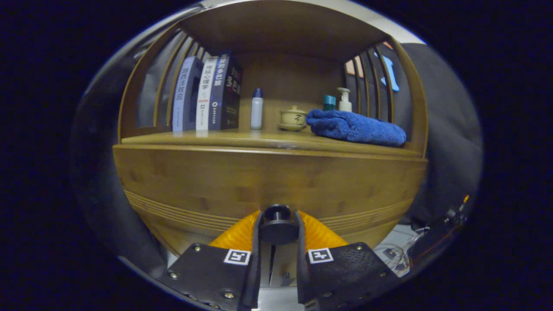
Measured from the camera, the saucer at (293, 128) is 0.368 metres away.
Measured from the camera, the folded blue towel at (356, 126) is 0.180 metres away.
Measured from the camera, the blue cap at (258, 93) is 0.349 metres away.
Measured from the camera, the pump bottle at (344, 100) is 0.391 metres away.
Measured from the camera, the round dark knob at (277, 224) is 0.108 metres away.
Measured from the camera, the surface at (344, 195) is 0.144 metres away.
